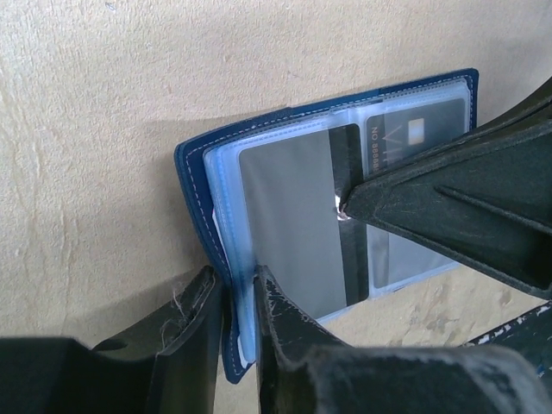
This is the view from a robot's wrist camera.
the spot at <60, 228> depth: 4.8 inches
the spot at <527, 215> or the spot at <385, 278> in front: The spot at <527, 215>
the spot at <328, 89>/the spot at <161, 172> farther from lens: The spot at <328, 89>
